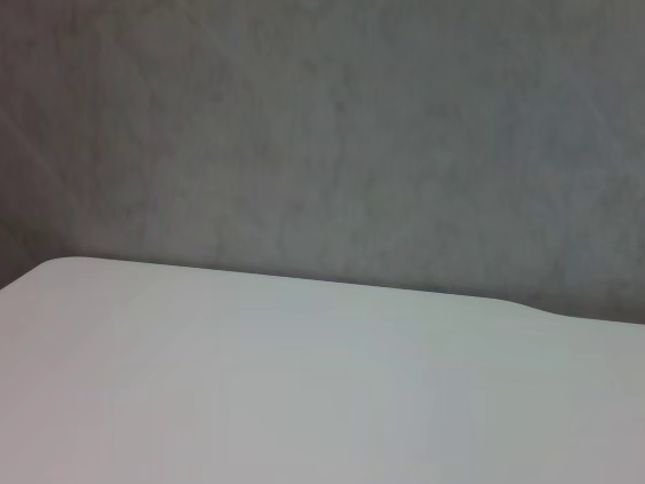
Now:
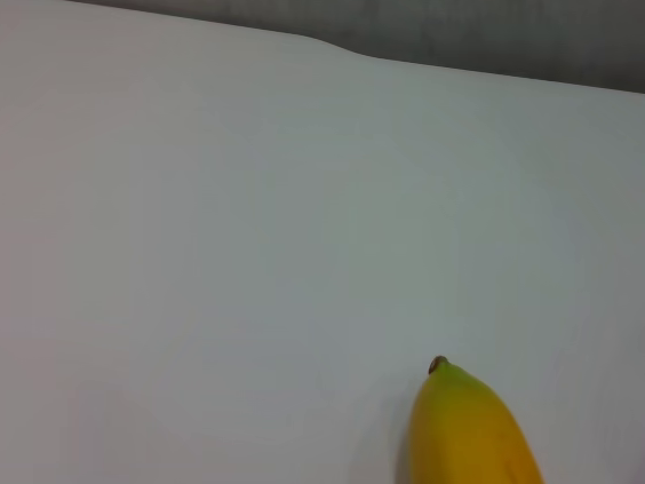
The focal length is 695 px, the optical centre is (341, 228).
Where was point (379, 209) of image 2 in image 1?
[626, 456]
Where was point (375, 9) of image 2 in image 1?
[563, 273]
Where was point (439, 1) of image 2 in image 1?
[623, 263]
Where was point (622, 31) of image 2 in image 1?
out of view
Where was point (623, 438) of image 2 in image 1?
out of view
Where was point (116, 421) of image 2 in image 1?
out of view
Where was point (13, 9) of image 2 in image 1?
[261, 287]
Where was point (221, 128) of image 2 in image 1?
[455, 381]
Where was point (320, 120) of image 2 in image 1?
[541, 372]
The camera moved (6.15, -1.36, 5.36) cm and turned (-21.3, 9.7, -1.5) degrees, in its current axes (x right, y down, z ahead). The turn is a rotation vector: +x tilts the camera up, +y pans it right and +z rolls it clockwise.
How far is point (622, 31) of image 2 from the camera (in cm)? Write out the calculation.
Match in image 1: out of view, so can't triangulate
Depth by eye ≈ 55.3 cm
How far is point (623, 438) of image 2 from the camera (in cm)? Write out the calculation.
Match in image 1: out of view, so can't triangulate
Depth by eye ≈ 25.4 cm
